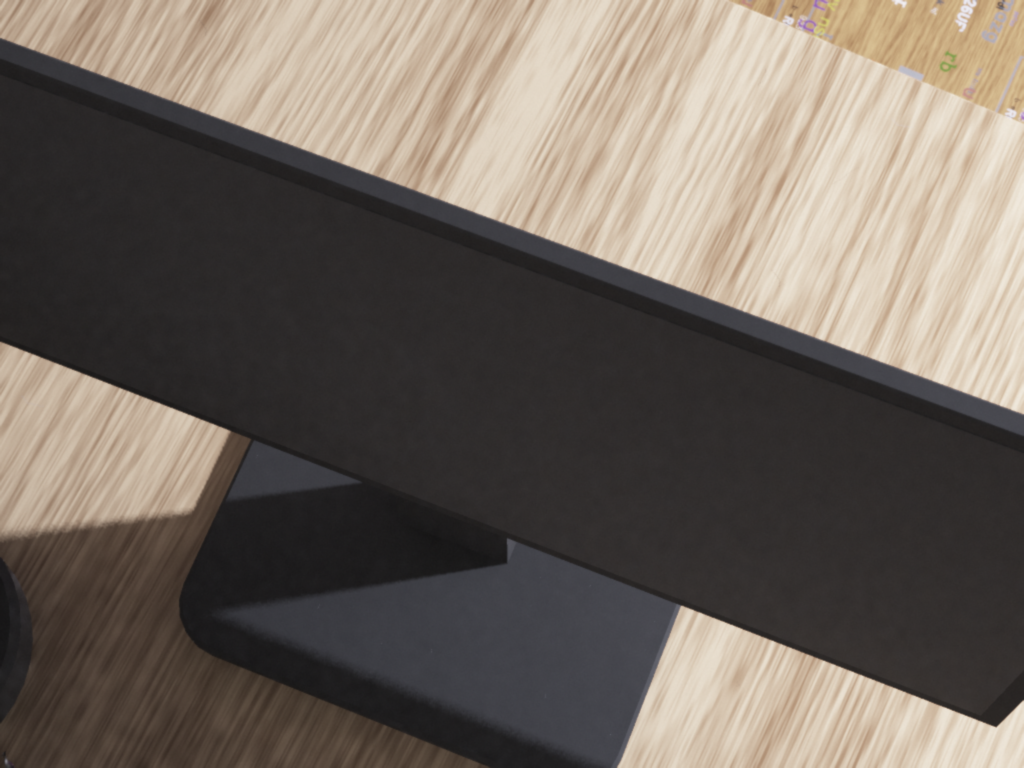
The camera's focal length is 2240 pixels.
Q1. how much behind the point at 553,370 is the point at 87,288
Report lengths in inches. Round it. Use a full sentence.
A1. In this image, the point at 87,288 is behind the point at 553,370 by roughly 5 in.

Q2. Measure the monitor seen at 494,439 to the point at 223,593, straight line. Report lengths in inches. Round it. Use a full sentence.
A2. Measured in 3D, the distance from the monitor seen at 494,439 to the point at 223,593 is 10 in.

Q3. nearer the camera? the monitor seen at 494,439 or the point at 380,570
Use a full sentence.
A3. Of the monitor seen at 494,439 and the point at 380,570, nearest the camera position is the monitor seen at 494,439.

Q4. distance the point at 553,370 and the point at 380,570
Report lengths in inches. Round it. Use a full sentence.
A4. A straight line from the point at 553,370 to the point at 380,570 would be 12 in long.

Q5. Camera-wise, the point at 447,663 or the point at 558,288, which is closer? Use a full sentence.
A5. Between the point at 447,663 and the point at 558,288, the lens is nearest to the point at 558,288.

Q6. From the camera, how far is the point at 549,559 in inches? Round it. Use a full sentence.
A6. By my estimate, the point at 549,559 is 41 in from the camera.

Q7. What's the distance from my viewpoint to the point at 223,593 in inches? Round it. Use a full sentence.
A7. The point at 223,593 appears at a camera distance of 41 in.

